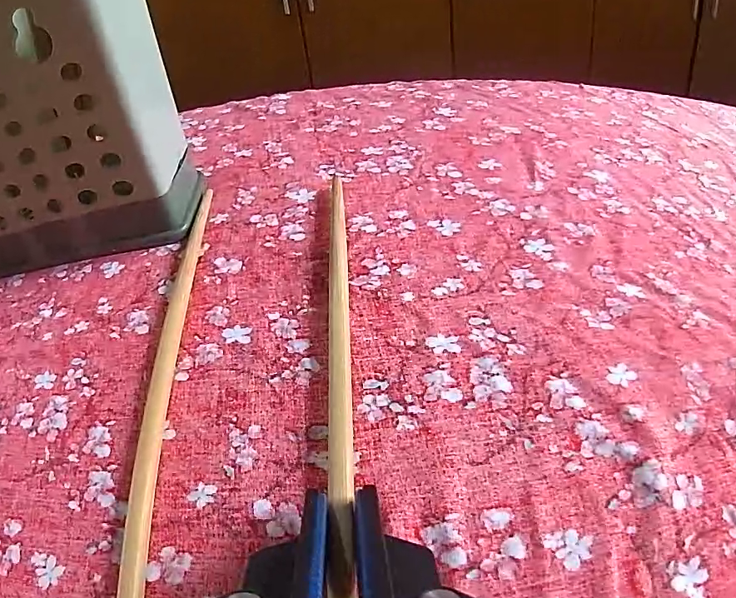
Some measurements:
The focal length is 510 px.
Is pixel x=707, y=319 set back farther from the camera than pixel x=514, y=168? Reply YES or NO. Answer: NO
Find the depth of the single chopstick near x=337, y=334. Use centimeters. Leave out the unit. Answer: 16.2
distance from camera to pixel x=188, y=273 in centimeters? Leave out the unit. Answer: 18.9
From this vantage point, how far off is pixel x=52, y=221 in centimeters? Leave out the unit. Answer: 19.9
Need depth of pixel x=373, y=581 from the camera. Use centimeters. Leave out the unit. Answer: 7.4
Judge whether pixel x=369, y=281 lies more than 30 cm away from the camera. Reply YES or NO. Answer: NO
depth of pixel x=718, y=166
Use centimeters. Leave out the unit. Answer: 24.6
